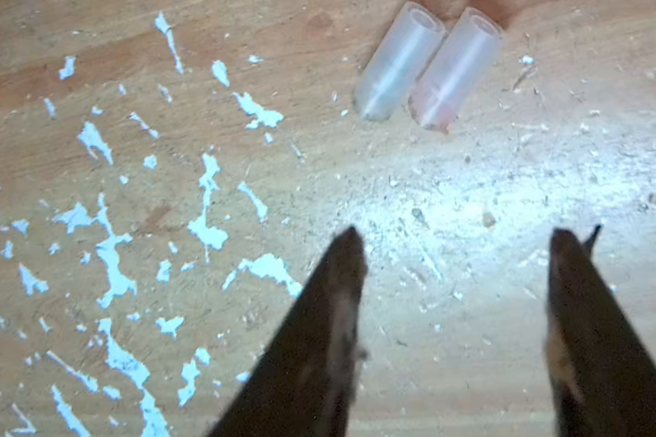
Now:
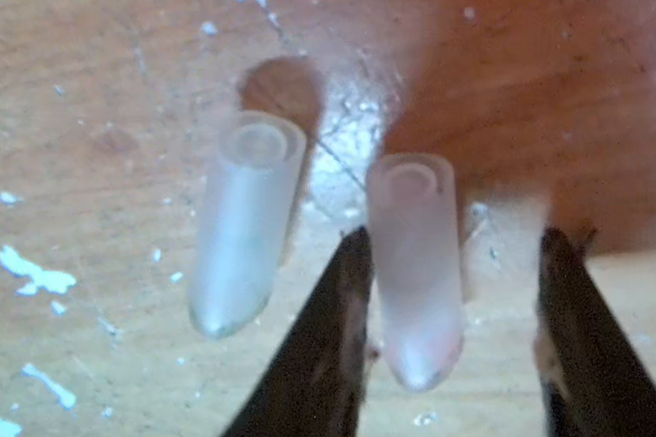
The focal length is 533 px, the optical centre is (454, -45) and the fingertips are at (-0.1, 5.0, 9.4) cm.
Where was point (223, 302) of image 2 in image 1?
[380, 98]
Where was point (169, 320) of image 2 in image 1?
[335, 146]
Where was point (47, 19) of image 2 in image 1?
out of view
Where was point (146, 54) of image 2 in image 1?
out of view
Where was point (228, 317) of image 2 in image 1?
[379, 109]
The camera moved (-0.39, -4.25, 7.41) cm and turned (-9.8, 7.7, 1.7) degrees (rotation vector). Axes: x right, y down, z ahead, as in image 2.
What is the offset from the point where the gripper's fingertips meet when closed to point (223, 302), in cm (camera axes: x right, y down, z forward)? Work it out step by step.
In image 1: (380, 98)
Lens distortion: small
Without the rotation = (380, 98) rotated by (9.8, -7.7, -1.7) degrees = (311, 9)
Shift in y = 9 - 302 = -293 px
Pixels from centre = 9 - (-45) = 54 px
Depth = (focal length * move down - pixels from centre * move ahead) / shift = (533 * (-4.25) - 54 * 7.41) / (-293) = (-2265.25 - 400.14) / (-293) = -2665.39 / (-293) = 9.1 cm
Right of the camera ~ -4.0 cm
Down from the camera ~ 5.6 cm
Offset = (right, down, depth) - fingertips = (-4.0, 5.6, 9.1) - (-0.1, 5.0, 9.4) = (-3.9, 0.6, -0.3) cm
Between the fingers? maybe
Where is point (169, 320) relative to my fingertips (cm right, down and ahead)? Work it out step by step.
In image 1: (335, 146)
Lens distortion: small
Without the rotation = (335, 146) rotated by (9.8, -7.7, -1.7) degrees = (269, 58)
Shift in y = 58 - 320 = -262 px
Pixels from centre = 58 - (-45) = 103 px
Depth = (focal length * move down - pixels from centre * move ahead) / shift = (533 * (-4.25) - 103 * 7.41) / (-262) = (-2265.25 - 763.23) / (-262) = -3028.48 / (-262) = 11.6 cm
Right of the camera ~ -6.2 cm
Down from the camera ~ 7.5 cm
Offset = (right, down, depth) - fingertips = (-6.2, 7.5, 11.6) - (-0.1, 5.0, 9.4) = (-6.1, 2.5, 2.2) cm
Between the fingers? no
